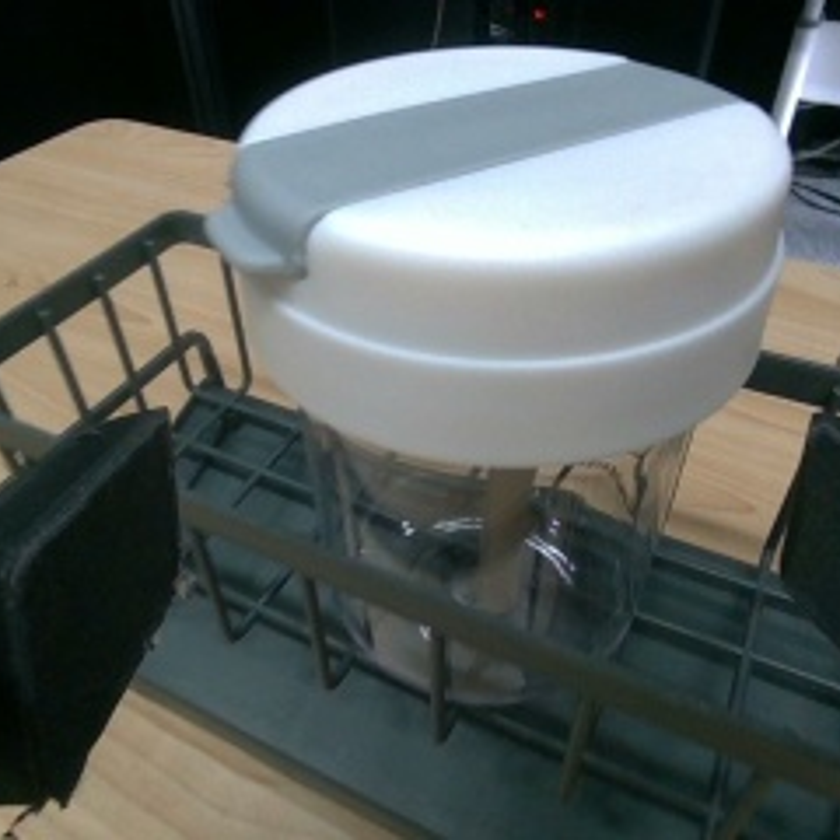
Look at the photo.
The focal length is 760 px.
**Question:** How wide is the white lid from the gripper's point of view?
**Answer:** 8 cm

**Question:** If I'm looking through this camera, how far away is the white lid?
**Answer:** 9 cm

